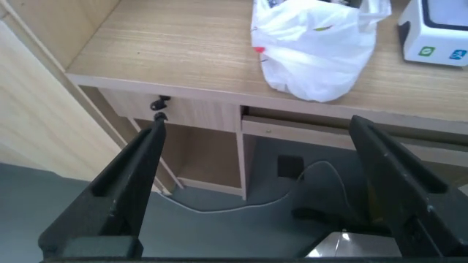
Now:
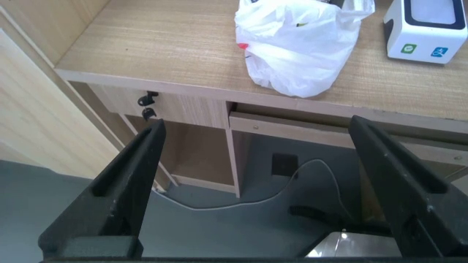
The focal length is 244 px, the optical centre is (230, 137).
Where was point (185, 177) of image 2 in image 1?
[191, 179]
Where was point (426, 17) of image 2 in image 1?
[444, 19]
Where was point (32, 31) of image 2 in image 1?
[44, 35]
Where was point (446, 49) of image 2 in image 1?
[465, 51]
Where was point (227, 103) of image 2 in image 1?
[241, 107]
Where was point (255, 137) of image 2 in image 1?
[260, 139]
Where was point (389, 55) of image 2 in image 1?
[406, 57]
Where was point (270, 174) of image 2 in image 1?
[276, 176]
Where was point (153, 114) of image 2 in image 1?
[165, 118]
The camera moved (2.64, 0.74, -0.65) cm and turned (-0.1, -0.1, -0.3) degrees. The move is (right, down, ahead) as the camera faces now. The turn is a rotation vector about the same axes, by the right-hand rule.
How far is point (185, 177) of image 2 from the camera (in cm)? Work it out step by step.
In image 1: (191, 179)
Lens distortion: small
Corrected for the turn = (191, 179) rotated by (0.1, 0.1, 0.3) degrees = (191, 178)
Parallax in x = 191 - 185 = 6 px, too small to triangulate
Depth: about 93.7 cm
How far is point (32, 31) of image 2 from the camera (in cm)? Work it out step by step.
In image 1: (44, 35)
Lens distortion: small
Corrected for the turn = (44, 35) rotated by (0.1, 0.1, 0.3) degrees = (45, 34)
Parallax in x = 45 - 32 = 13 px
Pixels from centre = 45 - 230 = -185 px
Depth = (focal length * move right - pixels from centre * move ahead) / parallax = (244 * 2.64 - (-185) * (-0.65)) / 13 = (644.16 - 120.25) / 13 = 523.91 / 13 = 40.3 cm
